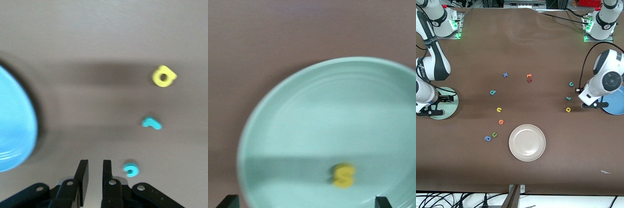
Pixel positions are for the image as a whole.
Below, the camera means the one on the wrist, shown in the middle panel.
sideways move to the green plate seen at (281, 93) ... Left: 2.3 cm.
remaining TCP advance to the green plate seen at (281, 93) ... 3.1 cm.
